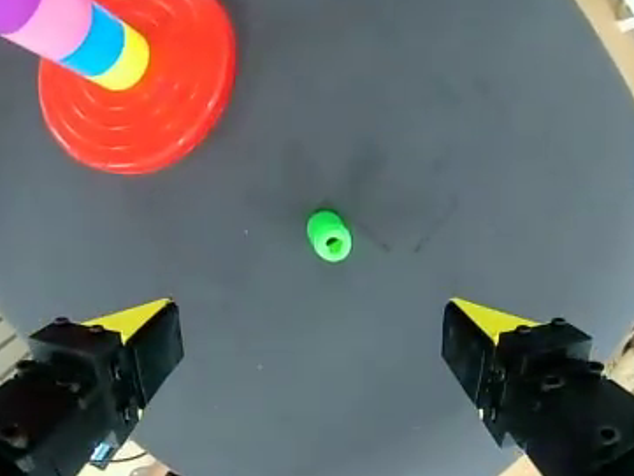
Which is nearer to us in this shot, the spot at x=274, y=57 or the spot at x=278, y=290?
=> spot at x=274, y=57
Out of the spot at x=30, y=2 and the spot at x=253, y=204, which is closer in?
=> spot at x=30, y=2
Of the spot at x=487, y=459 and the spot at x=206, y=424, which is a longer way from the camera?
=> spot at x=487, y=459
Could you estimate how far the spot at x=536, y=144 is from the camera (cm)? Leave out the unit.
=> 29.9
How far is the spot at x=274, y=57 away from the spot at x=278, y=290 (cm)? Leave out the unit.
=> 18.6
